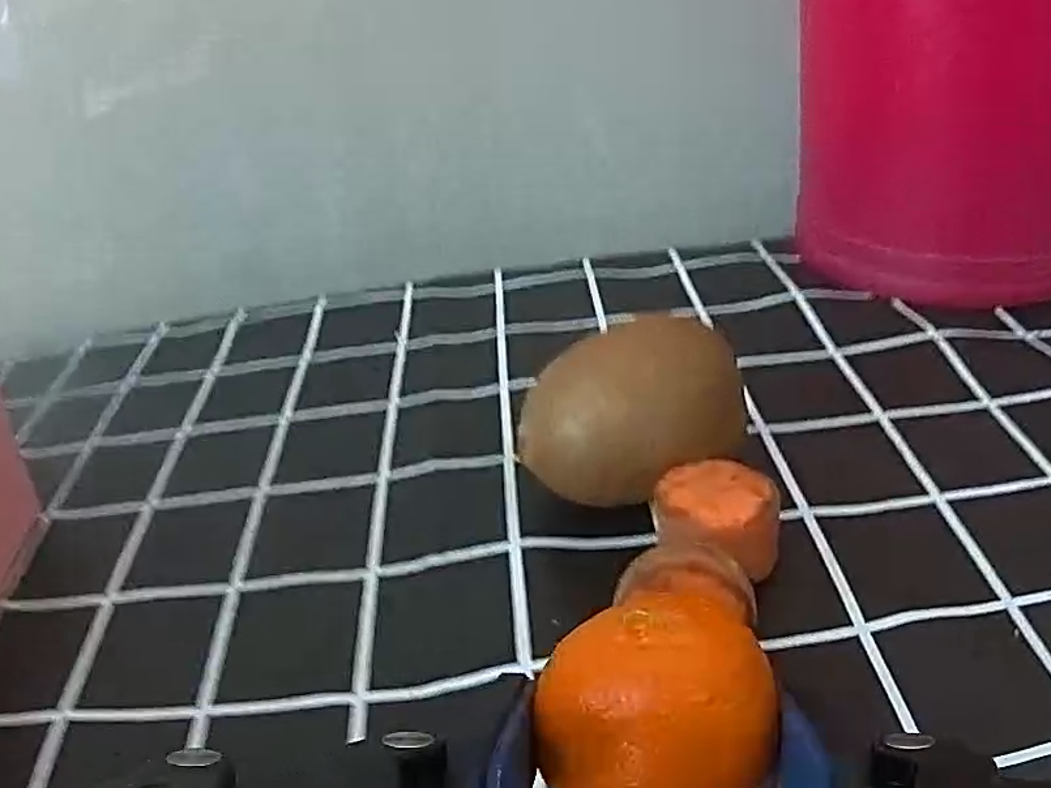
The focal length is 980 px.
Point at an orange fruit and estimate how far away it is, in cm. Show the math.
Position in the image: (654, 702)
Endpoints: (550, 786), (759, 648)
Size in the image = sqrt((759 - 550)^2 + (786 - 648)^2) = 250 px
True size ≈ 3.4 cm
Distance from the camera = focal length * true size / size in the image = 980 * 3.4 / 250 = 13.3 cm
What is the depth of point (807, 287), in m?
0.398
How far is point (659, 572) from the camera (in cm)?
19.6
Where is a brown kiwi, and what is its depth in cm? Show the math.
Position in the image: (646, 395)
Endpoints: (530, 469), (731, 352)
Size in the image = sqrt((731 - 530)^2 + (469 - 352)^2) = 233 px
True size ≈ 6.1 cm
Distance from the camera = focal length * true size / size in the image = 980 * 6.1 / 233 = 25.7 cm
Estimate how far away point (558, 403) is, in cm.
24.8
